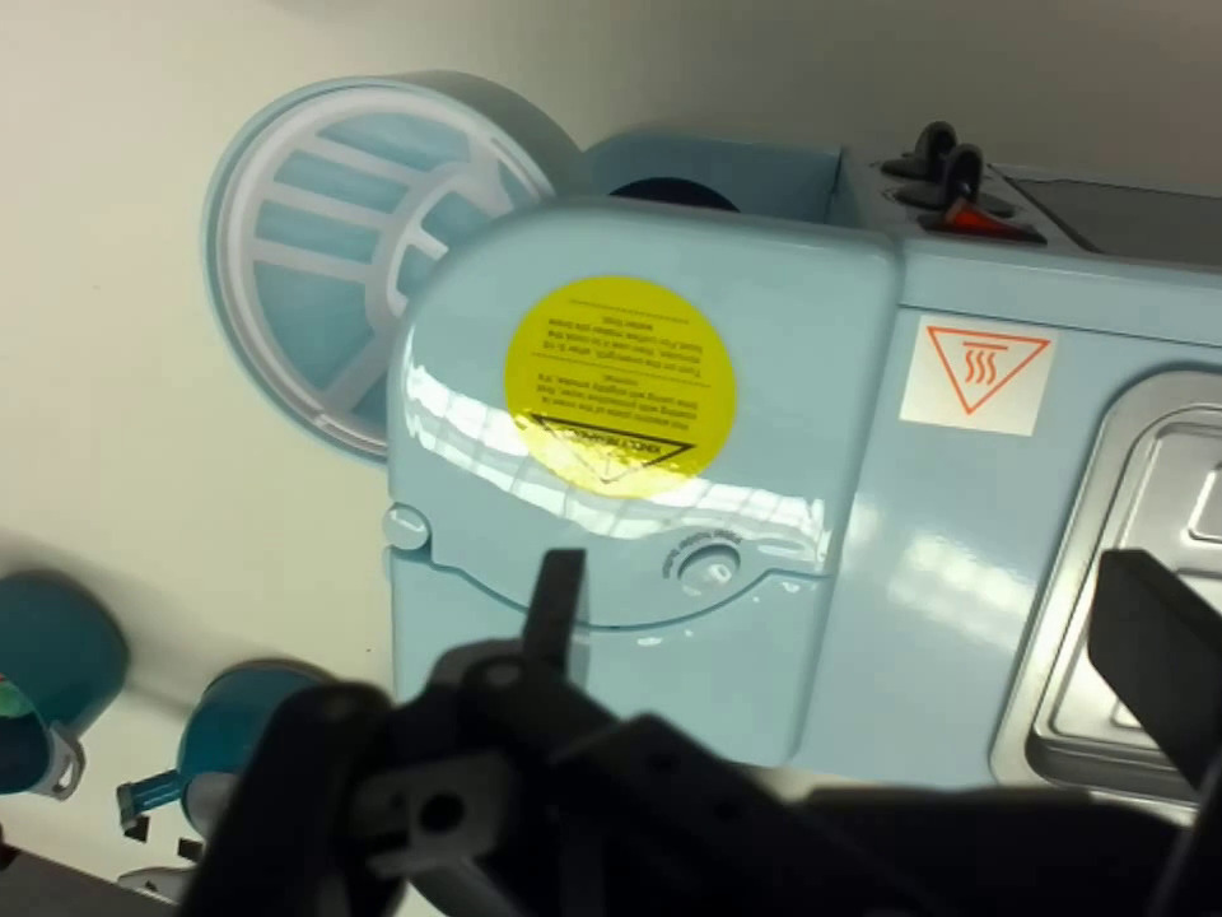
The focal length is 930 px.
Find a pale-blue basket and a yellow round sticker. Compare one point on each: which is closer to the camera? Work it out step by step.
Pale-blue basket: at (385, 254), depth ≈ 31.2 cm
Yellow round sticker: at (620, 387), depth ≈ 25.7 cm
Depths: 25.7 < 31.2
Closer to the camera: yellow round sticker
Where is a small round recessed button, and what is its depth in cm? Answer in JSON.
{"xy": [710, 568], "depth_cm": 27.8}
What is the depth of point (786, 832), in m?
0.082
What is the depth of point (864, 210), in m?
0.273
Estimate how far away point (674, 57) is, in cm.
41.2
